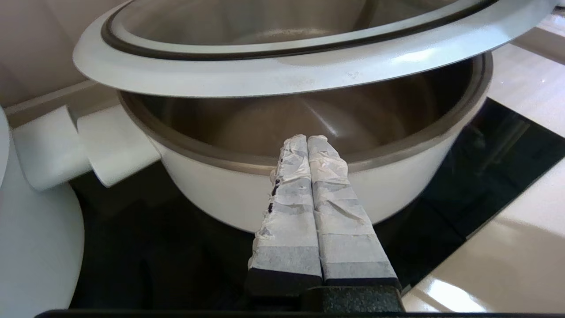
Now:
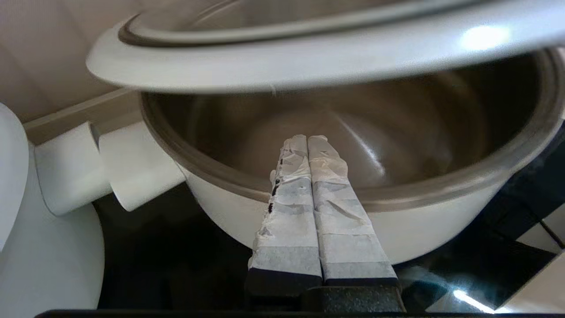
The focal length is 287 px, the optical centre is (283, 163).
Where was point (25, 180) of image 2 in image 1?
[7, 157]
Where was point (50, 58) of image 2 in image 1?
[24, 45]
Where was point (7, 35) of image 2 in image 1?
out of view
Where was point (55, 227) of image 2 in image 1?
[37, 202]
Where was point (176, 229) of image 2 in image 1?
[155, 207]
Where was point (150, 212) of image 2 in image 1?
[130, 193]
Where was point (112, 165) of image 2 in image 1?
[91, 144]
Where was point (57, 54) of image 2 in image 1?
[32, 41]
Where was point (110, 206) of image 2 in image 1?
[90, 188]
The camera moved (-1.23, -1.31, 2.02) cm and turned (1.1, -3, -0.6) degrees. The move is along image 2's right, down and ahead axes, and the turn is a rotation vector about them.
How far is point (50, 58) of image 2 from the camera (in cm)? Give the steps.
Same point in image 1: (24, 45)
Lens distortion: small
Corrected for the turn = (24, 45) rotated by (-1.1, 3, 0.6) degrees = (53, 54)
Parallax in y = 54 - 58 = -4 px, too small to triangulate
Depth by eye ≈ 34.0 cm
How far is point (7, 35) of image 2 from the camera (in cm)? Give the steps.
Same point in image 1: out of view, so can't triangulate
Depth by eye ≈ 31.0 cm
